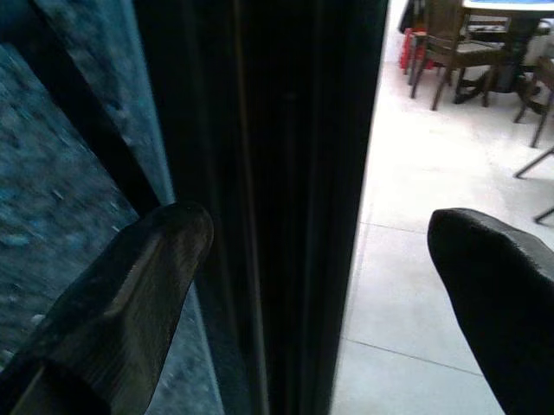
3D dist point (151, 363) to point (521, 354) (centimetres): 7.2
depth order point (349, 261) vs point (521, 354) - farther: point (349, 261)
point (532, 251) z-depth (centimetres): 6.7
camera range to point (482, 222) (centimetres): 8.2
